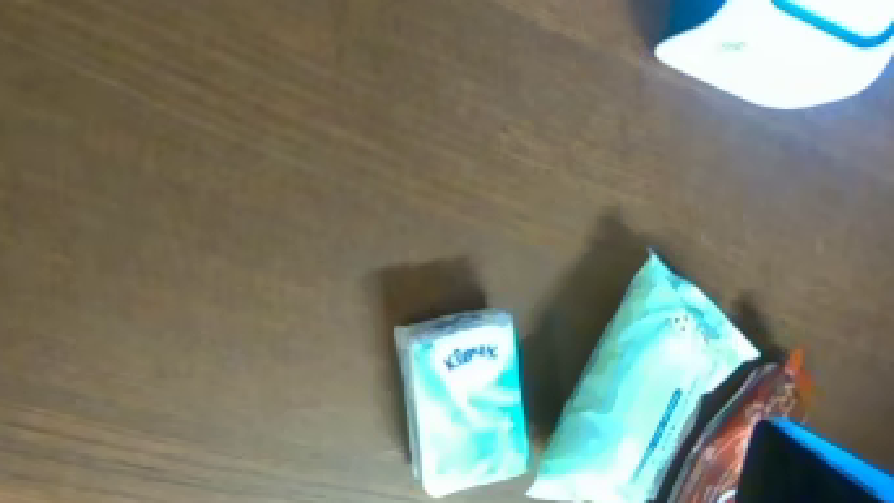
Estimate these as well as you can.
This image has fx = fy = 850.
the teal packet seen at (457,353) separation from fingertips - 29.4 cm
